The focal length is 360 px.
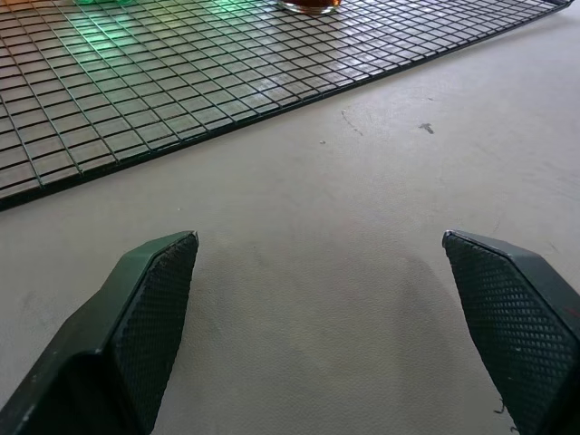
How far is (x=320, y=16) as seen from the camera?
0.860 feet

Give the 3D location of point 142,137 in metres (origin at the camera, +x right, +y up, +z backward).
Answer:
(-0.060, 0.033, -0.145)

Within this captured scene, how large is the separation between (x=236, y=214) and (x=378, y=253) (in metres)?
0.050

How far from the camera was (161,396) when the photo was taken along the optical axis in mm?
77

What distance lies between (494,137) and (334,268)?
4.66 inches

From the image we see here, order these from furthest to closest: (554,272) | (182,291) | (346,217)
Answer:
(346,217)
(182,291)
(554,272)

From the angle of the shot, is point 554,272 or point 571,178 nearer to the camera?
point 554,272

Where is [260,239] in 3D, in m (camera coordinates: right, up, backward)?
(-0.010, -0.007, -0.118)

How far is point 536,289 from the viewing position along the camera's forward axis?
0.064 m

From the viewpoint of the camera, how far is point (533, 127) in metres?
0.181

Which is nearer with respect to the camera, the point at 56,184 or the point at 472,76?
the point at 56,184

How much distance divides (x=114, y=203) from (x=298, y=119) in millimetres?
90

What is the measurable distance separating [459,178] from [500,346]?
90 millimetres

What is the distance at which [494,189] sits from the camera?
0.144 m

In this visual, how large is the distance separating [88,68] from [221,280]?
147mm

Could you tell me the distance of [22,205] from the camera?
11.8 cm

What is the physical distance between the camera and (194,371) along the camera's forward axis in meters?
0.087

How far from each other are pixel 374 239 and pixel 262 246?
38mm

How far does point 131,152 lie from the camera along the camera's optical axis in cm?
13.8

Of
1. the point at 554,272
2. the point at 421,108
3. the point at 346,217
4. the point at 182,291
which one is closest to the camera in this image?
the point at 554,272

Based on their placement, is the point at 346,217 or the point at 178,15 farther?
the point at 178,15

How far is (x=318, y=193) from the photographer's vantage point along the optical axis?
135mm

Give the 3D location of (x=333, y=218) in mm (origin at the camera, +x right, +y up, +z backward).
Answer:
(15, 0, -127)
